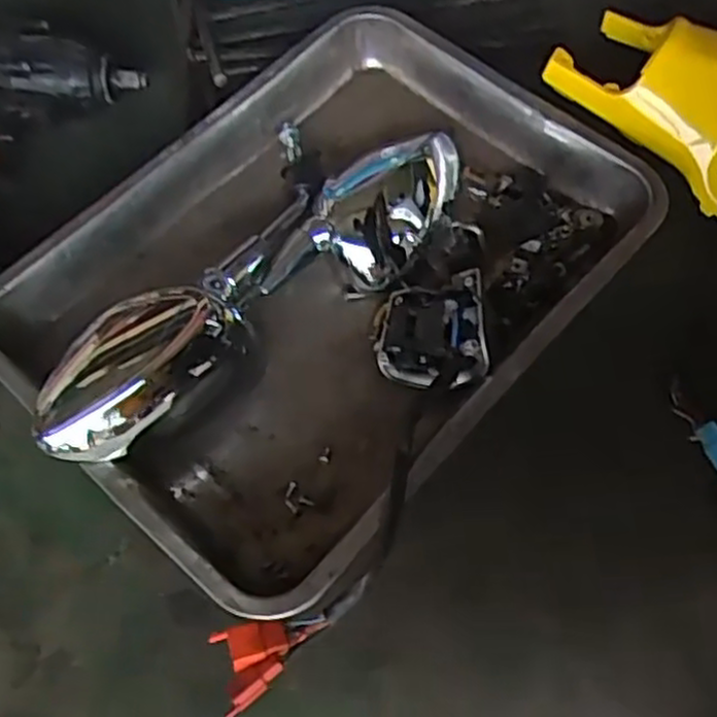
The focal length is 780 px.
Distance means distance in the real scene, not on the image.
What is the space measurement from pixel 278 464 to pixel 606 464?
201 mm

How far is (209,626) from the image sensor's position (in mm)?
451

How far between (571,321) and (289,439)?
19.1 centimetres

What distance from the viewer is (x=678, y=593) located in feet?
1.432

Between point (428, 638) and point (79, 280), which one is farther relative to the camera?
point (79, 280)

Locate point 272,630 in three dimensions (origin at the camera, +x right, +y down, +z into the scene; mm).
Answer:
(-46, 146, 417)

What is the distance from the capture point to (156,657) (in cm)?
44.5

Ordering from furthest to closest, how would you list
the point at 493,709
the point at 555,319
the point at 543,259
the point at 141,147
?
the point at 141,147 > the point at 543,259 > the point at 555,319 > the point at 493,709

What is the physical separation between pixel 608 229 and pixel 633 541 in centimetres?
22.3

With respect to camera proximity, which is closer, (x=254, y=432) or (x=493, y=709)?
(x=493, y=709)

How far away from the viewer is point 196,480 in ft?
1.619

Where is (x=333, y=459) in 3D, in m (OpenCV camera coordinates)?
(-0.016, 0.064, 0.489)

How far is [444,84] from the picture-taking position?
60.0cm

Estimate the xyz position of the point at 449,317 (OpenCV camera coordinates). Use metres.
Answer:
(0.057, -0.025, 0.491)

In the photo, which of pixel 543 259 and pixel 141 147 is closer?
pixel 543 259

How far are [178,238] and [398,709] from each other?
346 millimetres

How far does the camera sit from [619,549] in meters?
0.453

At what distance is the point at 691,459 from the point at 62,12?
2.063ft

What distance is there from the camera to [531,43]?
0.641 m

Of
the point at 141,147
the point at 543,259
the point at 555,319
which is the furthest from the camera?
the point at 141,147

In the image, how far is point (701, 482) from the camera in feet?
1.525

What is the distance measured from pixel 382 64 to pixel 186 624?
44.1 centimetres

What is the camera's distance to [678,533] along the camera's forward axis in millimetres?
450
